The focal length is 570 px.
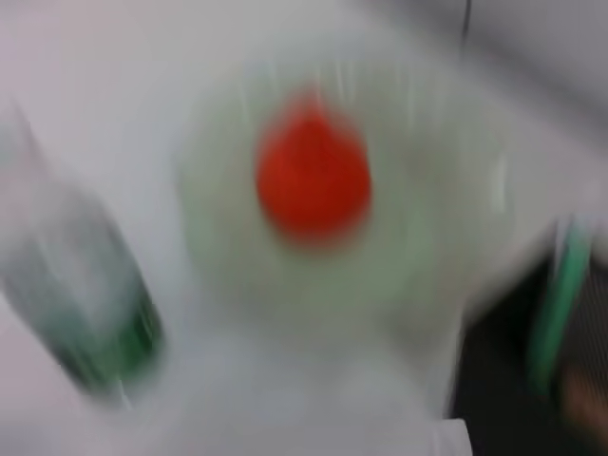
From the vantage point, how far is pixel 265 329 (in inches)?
14.61

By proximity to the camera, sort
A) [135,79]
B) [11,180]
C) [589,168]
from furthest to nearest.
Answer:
[135,79], [589,168], [11,180]

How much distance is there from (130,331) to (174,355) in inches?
2.60

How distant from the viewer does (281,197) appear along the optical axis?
0.38 m

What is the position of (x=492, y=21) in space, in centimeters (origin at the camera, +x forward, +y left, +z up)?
(50.5, -15.8, 18.1)

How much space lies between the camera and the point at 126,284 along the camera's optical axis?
290mm

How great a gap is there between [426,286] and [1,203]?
25.2 centimetres

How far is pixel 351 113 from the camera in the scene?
18.92 inches

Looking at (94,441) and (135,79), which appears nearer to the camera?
(94,441)

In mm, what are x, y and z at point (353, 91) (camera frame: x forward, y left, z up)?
(499, -38, 119)

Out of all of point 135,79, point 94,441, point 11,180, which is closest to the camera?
point 11,180

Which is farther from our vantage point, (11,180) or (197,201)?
(197,201)

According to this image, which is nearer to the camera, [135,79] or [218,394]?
[218,394]

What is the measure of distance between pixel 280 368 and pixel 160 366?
0.247 feet

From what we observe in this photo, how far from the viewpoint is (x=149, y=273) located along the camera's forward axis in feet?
1.33

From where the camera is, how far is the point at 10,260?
252 mm

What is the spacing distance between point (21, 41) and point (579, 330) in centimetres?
57.3

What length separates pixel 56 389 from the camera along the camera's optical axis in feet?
1.17

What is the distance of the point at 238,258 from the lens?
406 mm

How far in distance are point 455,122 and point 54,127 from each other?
0.34 meters

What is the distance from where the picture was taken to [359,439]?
0.32 metres

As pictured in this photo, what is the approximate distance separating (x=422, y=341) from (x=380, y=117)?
7.94 inches

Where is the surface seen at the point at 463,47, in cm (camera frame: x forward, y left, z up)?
(54.4, -14.3, 17.1)
